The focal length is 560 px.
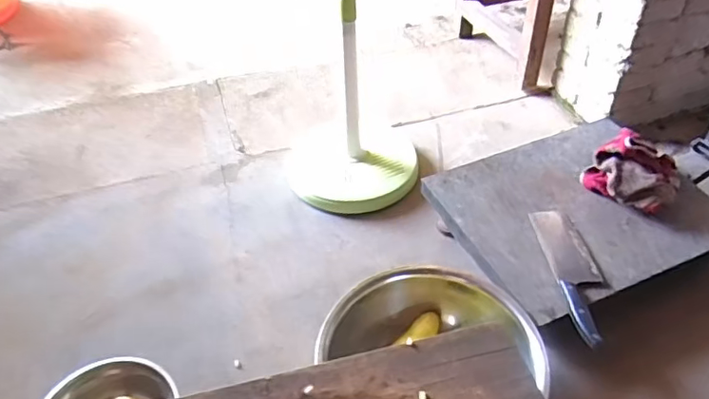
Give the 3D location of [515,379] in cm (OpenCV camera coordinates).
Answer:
(18.1, 20.2, 62.4)

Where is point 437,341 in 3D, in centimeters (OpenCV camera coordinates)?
(9.8, 16.8, 65.8)

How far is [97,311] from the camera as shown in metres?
1.085

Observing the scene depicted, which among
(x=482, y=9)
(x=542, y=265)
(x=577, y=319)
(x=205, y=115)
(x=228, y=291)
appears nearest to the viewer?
(x=577, y=319)

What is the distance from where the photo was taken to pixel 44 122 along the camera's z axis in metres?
1.570

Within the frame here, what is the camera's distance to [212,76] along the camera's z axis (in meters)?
1.826

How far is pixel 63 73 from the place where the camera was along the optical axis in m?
1.810

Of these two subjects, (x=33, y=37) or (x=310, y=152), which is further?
(x=33, y=37)

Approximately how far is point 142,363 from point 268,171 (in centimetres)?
60.3

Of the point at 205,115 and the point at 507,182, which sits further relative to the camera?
the point at 205,115

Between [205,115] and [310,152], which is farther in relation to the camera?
[205,115]

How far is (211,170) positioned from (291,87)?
1.384 ft

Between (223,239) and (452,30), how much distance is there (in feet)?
3.722

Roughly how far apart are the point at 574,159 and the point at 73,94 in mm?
1441

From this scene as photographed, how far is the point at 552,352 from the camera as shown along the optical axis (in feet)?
3.312

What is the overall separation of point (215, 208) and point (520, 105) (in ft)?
3.029

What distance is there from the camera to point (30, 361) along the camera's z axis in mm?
996

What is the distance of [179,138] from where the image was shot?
1.554m

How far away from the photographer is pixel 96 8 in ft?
7.003

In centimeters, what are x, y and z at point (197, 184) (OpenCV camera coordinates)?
(-38.8, -3.6, 137.1)

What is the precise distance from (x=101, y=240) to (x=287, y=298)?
0.444m

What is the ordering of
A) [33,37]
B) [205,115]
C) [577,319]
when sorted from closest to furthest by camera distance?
[577,319] → [205,115] → [33,37]

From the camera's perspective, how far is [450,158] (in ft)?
5.011
